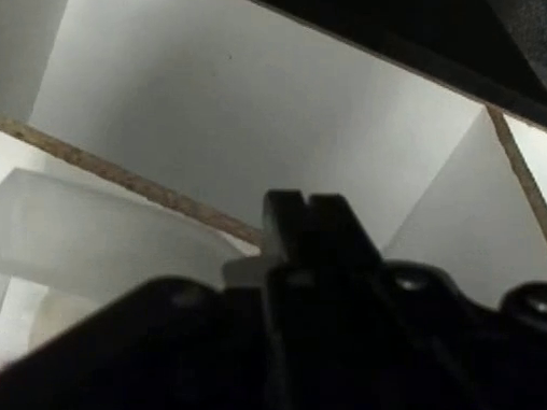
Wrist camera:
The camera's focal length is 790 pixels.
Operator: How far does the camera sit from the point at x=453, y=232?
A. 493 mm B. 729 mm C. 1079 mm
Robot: A
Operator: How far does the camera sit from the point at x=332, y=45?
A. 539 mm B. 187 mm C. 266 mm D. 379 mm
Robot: A
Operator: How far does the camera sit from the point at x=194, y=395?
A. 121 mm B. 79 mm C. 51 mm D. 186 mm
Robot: A
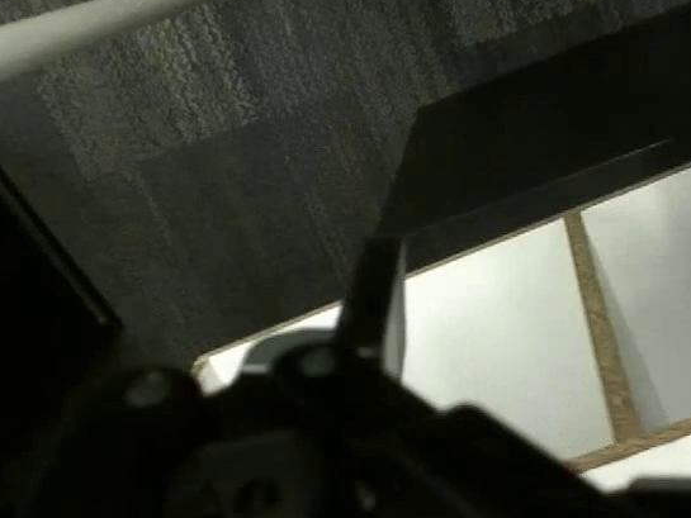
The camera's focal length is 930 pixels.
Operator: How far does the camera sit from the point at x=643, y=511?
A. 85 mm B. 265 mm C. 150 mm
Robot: A
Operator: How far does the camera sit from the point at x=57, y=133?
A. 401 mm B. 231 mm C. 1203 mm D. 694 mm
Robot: C
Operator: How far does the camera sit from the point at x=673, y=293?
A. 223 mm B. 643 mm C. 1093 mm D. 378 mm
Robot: B
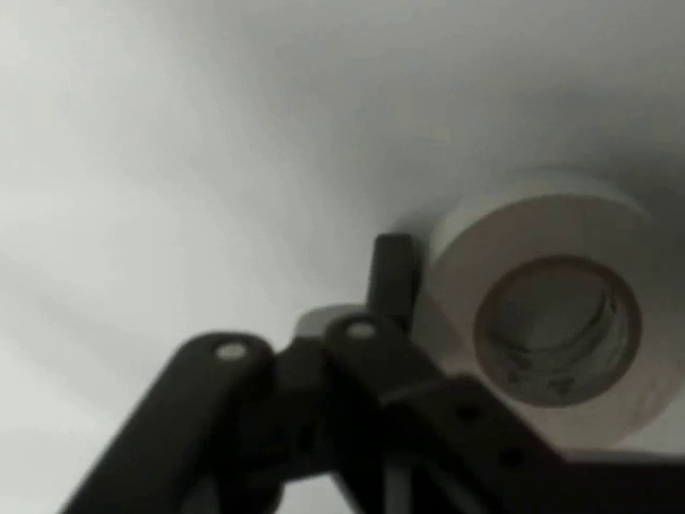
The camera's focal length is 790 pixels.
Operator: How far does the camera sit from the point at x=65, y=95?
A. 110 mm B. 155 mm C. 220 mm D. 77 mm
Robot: B
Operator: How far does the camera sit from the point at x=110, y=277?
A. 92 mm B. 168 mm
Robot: B
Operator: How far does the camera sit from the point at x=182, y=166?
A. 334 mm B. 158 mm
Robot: B
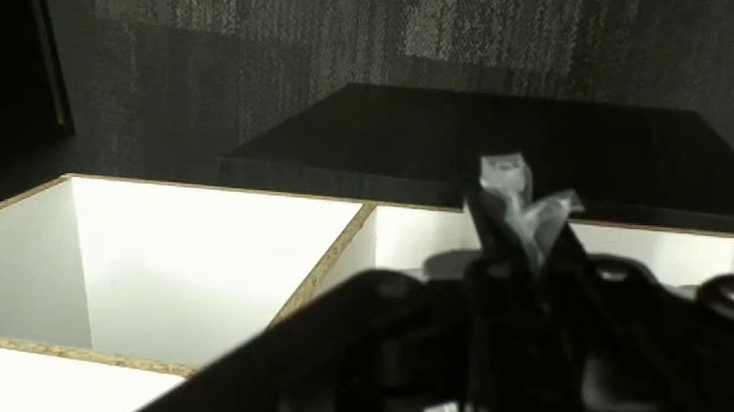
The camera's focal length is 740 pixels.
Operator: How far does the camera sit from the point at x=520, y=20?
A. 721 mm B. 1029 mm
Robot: B
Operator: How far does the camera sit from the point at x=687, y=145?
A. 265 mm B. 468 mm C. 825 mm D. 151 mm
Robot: C
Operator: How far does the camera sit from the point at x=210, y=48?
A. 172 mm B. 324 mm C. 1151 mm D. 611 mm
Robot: C
